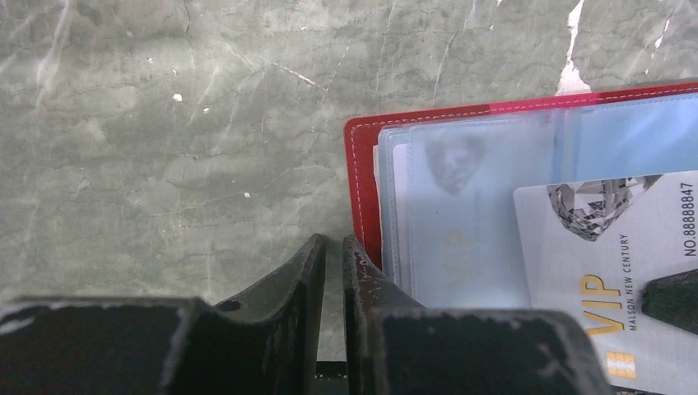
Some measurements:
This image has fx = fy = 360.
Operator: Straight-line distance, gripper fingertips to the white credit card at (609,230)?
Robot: 3.9 inches.
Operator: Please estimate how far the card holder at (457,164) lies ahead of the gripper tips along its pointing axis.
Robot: 0.7 inches.
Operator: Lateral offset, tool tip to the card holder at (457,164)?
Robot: Right by 1.9 inches.
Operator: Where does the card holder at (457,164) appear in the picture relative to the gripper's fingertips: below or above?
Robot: Above.
